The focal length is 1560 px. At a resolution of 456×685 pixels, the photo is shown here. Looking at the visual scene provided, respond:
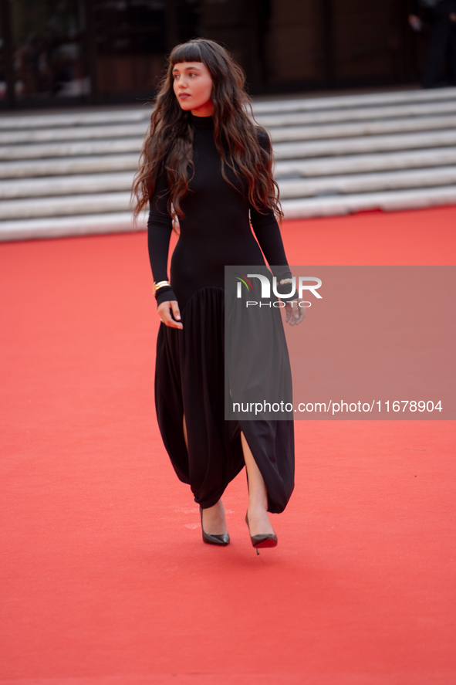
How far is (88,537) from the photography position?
585 cm

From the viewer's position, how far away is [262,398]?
17.2ft

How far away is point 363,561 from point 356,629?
829 mm

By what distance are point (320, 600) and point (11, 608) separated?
0.97 metres

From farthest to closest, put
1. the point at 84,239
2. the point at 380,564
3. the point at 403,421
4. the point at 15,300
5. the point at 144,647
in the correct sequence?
the point at 84,239
the point at 15,300
the point at 403,421
the point at 380,564
the point at 144,647

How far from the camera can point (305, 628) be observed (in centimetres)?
452

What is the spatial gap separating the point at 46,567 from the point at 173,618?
2.79 feet

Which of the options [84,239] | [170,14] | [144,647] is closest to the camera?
[144,647]

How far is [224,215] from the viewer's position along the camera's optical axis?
208 inches

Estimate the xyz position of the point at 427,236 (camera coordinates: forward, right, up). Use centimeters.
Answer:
(1653, 211, 112)

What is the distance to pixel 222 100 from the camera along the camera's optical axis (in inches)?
207

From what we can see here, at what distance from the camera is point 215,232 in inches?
208

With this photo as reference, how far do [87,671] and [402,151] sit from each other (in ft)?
63.0

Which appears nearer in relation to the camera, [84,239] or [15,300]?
[15,300]

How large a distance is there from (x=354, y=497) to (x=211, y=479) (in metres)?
1.05

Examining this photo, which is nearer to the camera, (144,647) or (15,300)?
(144,647)

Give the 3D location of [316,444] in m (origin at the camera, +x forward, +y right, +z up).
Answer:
(7.50, 0.43, -0.49)

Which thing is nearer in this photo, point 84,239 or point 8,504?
point 8,504

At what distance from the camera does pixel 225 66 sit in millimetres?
5297

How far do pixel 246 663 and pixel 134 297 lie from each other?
9198 millimetres

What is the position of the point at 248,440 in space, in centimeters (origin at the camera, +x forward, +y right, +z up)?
(517, 7, -32)

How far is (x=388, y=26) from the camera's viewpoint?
1169 inches

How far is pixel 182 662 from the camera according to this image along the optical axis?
4.23m
